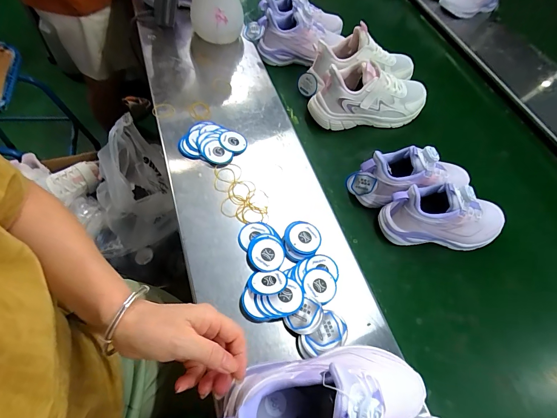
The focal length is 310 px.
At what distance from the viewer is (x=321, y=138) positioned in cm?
63.2

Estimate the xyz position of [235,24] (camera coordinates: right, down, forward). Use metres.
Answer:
(-0.093, -0.400, 0.673)

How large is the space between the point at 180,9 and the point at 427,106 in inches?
23.33

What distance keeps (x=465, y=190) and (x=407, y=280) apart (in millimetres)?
162

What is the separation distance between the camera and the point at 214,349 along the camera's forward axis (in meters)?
0.28

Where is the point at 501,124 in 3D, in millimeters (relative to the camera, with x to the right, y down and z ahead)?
(507, -191, 701)

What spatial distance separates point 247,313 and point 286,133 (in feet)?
1.06

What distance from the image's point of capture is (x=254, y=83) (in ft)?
2.05

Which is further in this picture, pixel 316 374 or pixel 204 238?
pixel 204 238

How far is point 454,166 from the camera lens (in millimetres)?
563

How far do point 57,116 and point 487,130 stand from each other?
55.40 inches

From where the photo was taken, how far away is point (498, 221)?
50.7 centimetres

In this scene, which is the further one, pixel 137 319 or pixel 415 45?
pixel 415 45

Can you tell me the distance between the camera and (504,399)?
1.415 ft

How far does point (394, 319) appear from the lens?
1.521 feet

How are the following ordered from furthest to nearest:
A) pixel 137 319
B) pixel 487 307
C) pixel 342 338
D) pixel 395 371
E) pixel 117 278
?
pixel 487 307 → pixel 342 338 → pixel 395 371 → pixel 117 278 → pixel 137 319

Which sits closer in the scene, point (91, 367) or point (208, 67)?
point (91, 367)

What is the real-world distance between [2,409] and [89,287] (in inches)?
3.89

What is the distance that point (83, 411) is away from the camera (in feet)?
1.07

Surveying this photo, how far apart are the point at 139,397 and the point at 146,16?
71.0 centimetres

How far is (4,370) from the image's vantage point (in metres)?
0.21

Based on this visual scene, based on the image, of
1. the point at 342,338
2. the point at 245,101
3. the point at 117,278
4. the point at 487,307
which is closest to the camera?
the point at 117,278

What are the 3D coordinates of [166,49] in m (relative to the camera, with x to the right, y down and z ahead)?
(-0.235, -0.334, 0.647)
